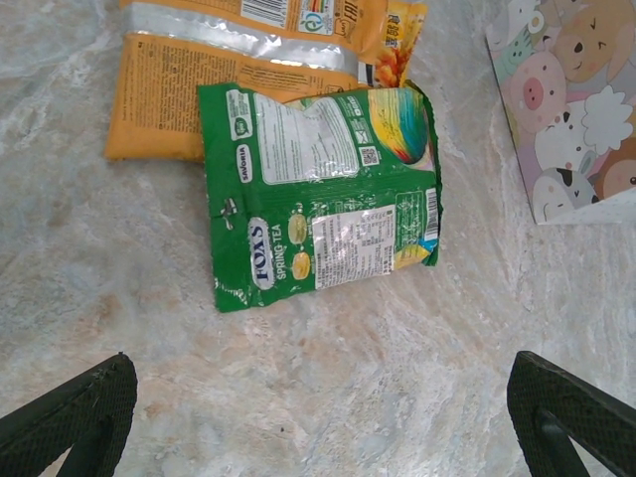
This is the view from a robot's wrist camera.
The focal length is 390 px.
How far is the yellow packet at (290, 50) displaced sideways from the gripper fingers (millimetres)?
19 mm left
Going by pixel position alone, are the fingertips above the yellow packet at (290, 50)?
no
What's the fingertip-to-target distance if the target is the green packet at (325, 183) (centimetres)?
15.1 cm
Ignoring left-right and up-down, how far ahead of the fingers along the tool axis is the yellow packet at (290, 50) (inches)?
8.3 in
